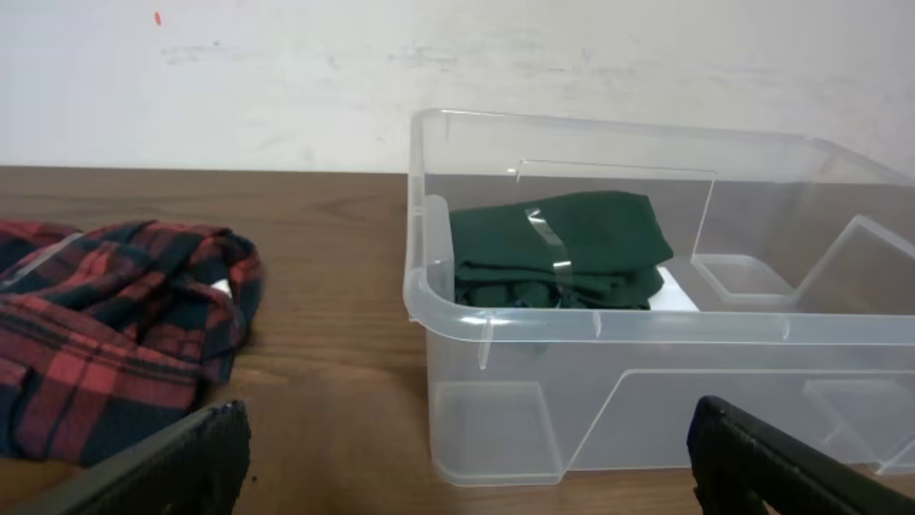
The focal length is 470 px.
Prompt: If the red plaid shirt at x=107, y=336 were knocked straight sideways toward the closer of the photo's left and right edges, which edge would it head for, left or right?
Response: left

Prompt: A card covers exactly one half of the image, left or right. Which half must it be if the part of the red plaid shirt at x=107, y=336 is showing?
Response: right

